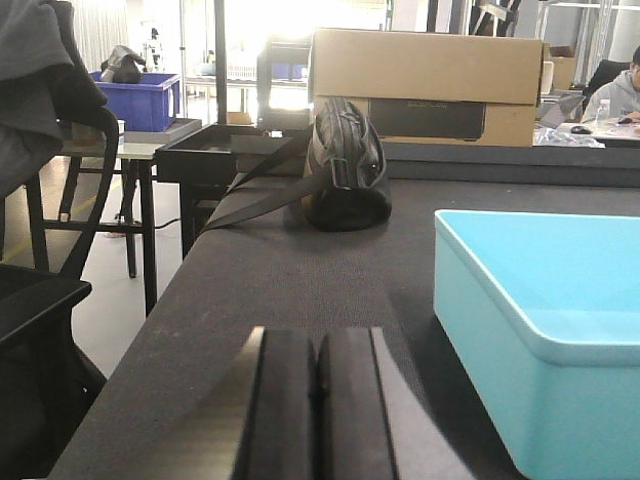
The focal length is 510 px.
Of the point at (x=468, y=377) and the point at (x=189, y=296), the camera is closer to the point at (x=468, y=377).
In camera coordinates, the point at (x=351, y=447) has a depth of 3.0 inches.
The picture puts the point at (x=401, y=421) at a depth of 3.2 inches.
